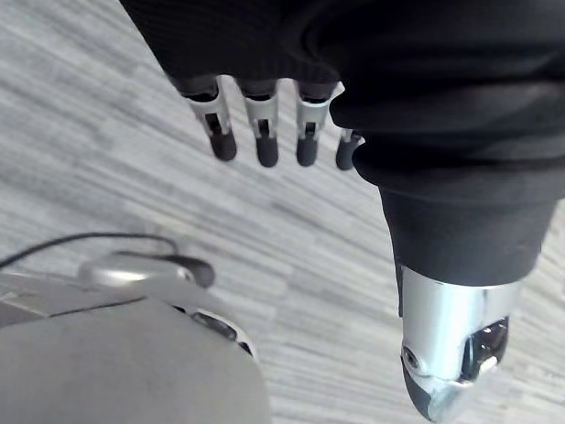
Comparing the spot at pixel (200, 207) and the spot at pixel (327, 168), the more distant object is the spot at pixel (327, 168).
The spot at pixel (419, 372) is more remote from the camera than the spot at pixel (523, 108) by 5.0 centimeters.
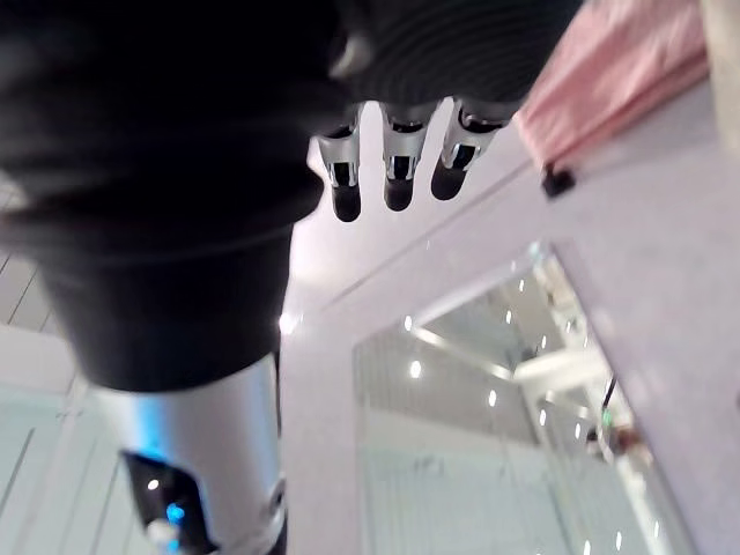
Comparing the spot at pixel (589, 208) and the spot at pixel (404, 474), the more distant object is the spot at pixel (404, 474).
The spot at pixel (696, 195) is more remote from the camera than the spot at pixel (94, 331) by 49.4 centimeters.
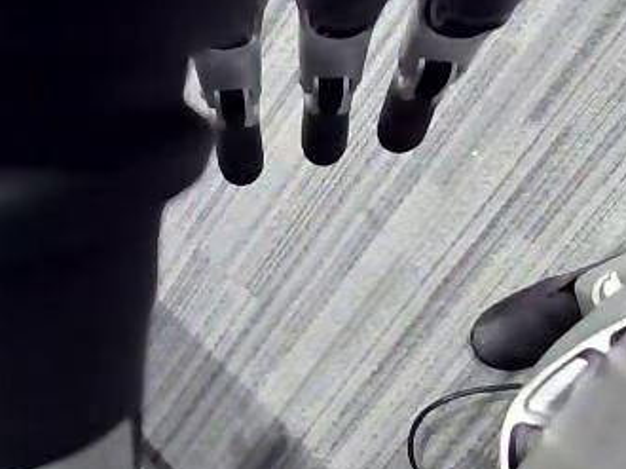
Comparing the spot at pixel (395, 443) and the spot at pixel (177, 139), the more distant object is the spot at pixel (395, 443).
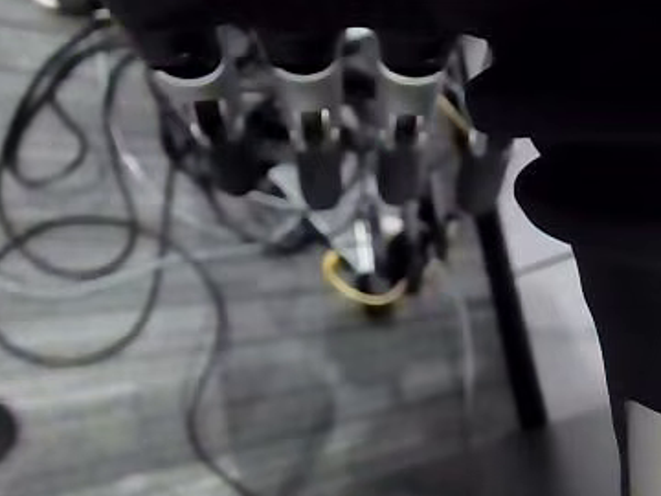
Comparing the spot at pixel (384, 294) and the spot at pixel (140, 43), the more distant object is the spot at pixel (384, 294).
